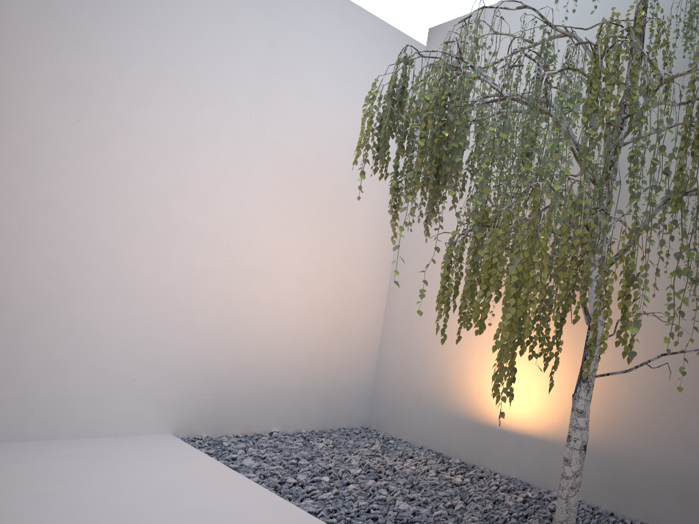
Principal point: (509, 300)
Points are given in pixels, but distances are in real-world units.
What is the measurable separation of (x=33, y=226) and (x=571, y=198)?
2.92m

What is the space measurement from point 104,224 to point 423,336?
2129mm

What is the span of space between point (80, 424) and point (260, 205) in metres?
1.66

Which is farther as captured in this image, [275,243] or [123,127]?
[275,243]

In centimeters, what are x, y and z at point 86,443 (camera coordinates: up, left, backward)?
(-79, 232, -315)

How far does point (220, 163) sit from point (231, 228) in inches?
16.6

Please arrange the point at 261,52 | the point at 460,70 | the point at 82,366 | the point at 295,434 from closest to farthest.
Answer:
1. the point at 460,70
2. the point at 82,366
3. the point at 261,52
4. the point at 295,434

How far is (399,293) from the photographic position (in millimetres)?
4658

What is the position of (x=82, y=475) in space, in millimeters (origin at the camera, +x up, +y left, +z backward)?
(-805, 1956, -2638)

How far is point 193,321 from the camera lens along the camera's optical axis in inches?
143

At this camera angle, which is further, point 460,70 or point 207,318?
point 207,318

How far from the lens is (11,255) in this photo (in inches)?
116

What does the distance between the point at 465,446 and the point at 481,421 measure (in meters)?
0.23

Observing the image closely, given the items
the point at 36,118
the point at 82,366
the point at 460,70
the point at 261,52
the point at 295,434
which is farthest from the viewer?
the point at 295,434

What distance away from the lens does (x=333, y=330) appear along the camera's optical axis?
441cm

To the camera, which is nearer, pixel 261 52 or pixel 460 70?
pixel 460 70

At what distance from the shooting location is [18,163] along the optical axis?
295cm

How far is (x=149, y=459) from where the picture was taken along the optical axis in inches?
119

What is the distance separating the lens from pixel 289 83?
157 inches

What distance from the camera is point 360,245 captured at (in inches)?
178

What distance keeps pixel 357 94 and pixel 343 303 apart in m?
1.61

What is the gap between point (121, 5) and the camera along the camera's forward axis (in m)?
3.23

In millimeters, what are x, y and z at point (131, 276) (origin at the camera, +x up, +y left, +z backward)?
(141, 2227, -3362)
